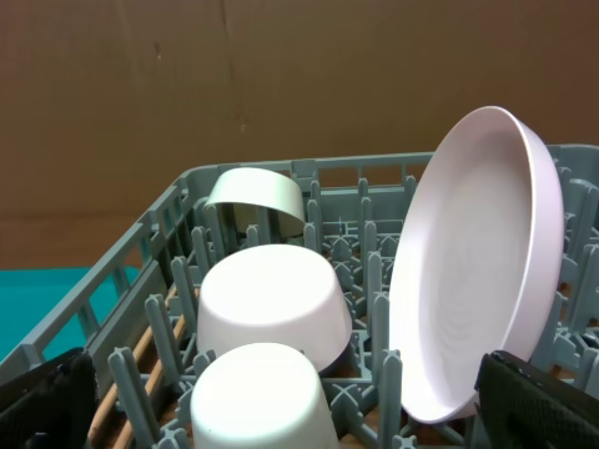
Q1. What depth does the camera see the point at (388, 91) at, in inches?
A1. 21.7 inches.

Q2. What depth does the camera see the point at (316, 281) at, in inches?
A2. 11.1 inches.

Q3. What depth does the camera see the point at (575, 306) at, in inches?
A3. 12.4 inches.

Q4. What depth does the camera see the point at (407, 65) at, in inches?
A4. 21.1 inches.

